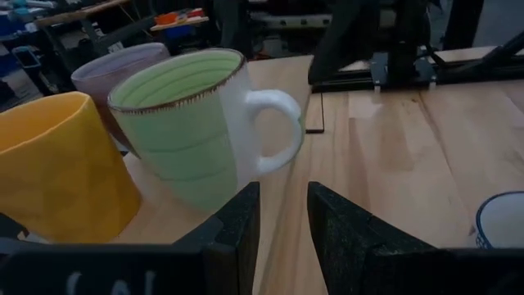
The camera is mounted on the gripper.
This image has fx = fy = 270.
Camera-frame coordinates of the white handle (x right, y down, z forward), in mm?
(0, -30, 159)

